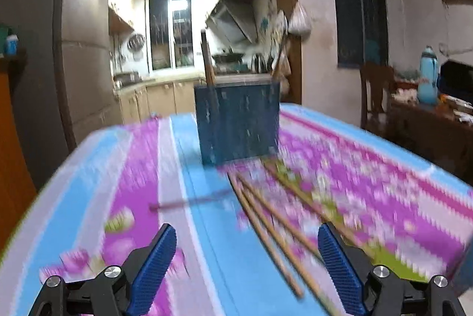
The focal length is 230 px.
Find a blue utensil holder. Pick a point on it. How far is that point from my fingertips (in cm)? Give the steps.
Where the fingertips would meet: at (245, 222), depth ~ 13.1 cm
Blue utensil holder: at (237, 117), depth ~ 36.1 cm
Forward = object depth - fingertip depth = 36.1 - 13.1 = 23.0 cm
Right of the fingertips ~ -1.3 cm
Down from the fingertips ~ -10.8 cm
Total distance = sqrt(forward**2 + right**2 + down**2) = sqrt(23.0**2 + (-1.3)**2 + (-10.8)**2) = 25.4 cm
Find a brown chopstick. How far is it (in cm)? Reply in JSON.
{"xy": [274, 256], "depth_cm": 20.4}
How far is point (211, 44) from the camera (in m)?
3.191
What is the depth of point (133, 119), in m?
1.964
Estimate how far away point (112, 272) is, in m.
0.066
